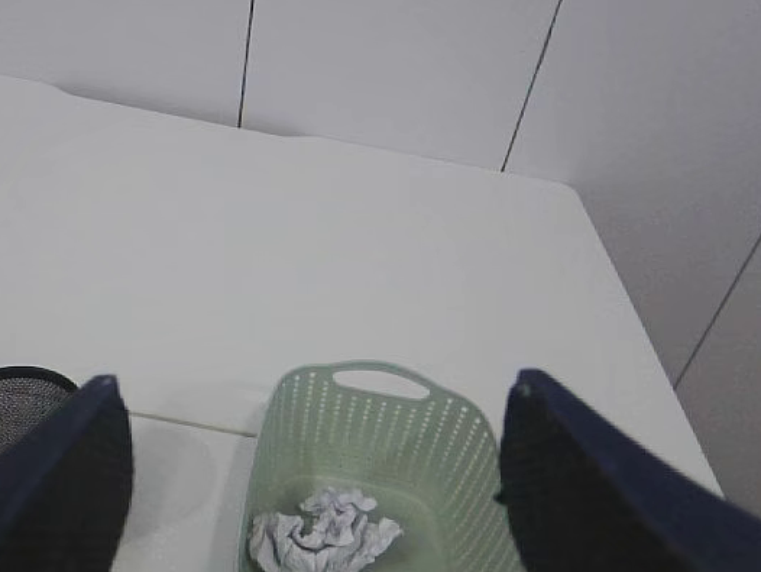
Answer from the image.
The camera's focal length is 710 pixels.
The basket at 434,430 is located 408 millimetres from the end effector's fingertips.
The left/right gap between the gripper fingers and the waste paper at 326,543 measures 12 millimetres to the right.
